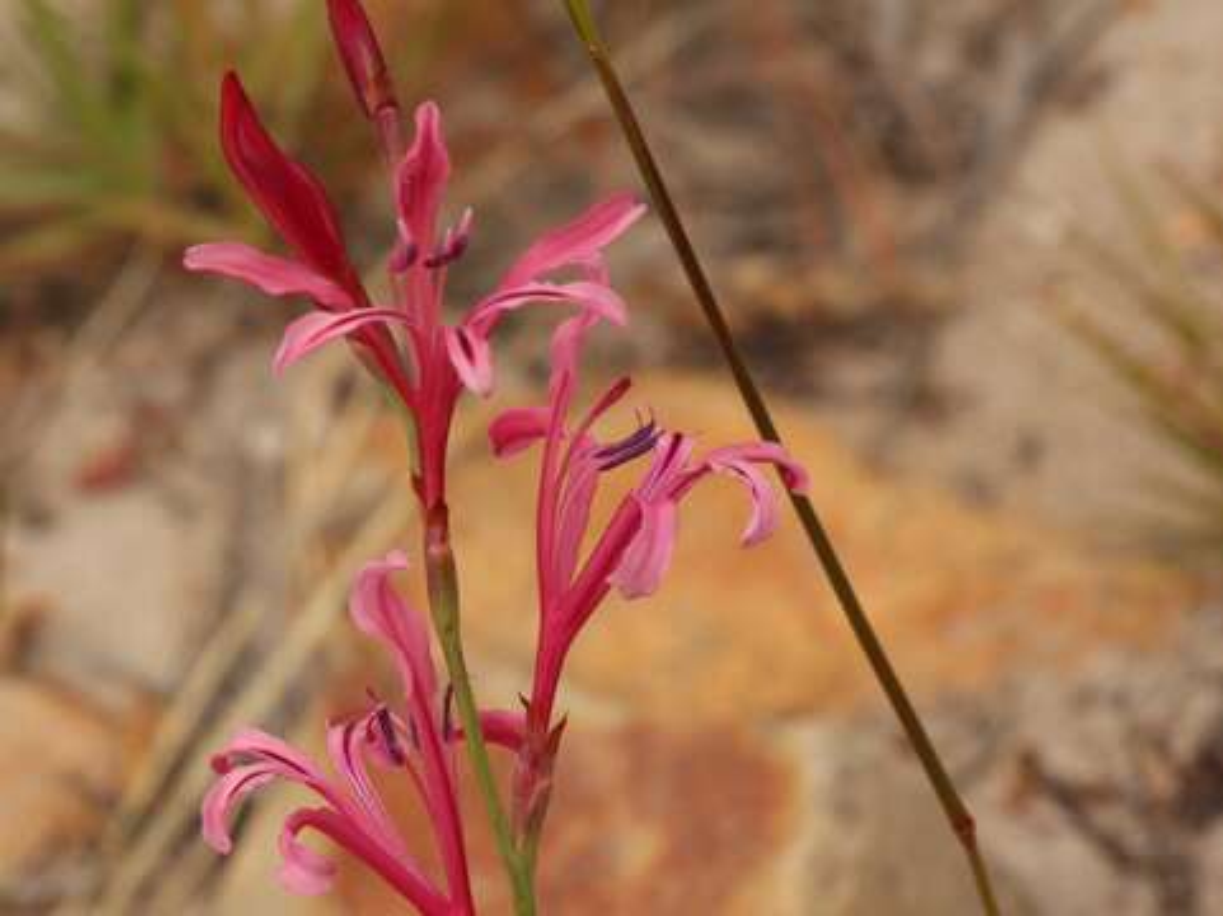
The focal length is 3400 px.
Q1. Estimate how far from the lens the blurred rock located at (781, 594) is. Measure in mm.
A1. 659 millimetres

